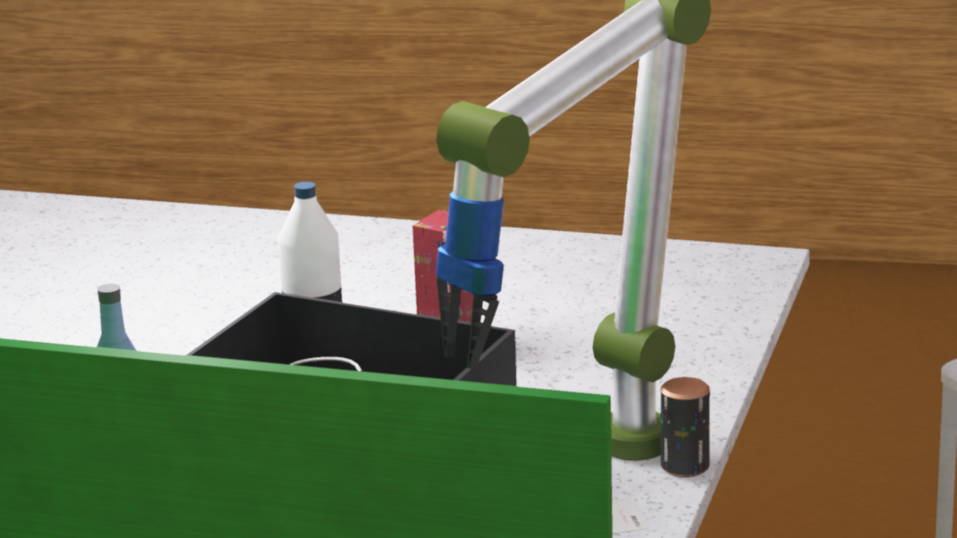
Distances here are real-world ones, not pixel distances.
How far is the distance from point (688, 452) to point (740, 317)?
555 millimetres

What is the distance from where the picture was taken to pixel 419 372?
3163 mm

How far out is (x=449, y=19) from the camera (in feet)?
18.300

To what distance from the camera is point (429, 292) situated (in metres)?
3.376

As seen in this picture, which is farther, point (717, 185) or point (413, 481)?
point (717, 185)

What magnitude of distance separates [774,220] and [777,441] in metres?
1.037

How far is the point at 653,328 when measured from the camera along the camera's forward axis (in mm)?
3022

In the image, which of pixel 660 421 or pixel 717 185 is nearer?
pixel 660 421

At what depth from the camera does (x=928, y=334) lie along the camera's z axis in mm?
5182

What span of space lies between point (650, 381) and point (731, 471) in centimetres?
159.1

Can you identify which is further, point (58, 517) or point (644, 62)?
point (644, 62)

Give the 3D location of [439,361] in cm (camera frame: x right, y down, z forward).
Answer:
(-5.4, 12.9, 314.1)

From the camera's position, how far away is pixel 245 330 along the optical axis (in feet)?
10.360

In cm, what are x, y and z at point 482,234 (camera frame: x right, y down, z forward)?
(0.5, -4.2, 273.0)

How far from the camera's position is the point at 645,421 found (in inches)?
121.01

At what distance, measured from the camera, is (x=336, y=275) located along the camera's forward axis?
3258 millimetres

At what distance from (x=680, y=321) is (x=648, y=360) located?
0.496 meters
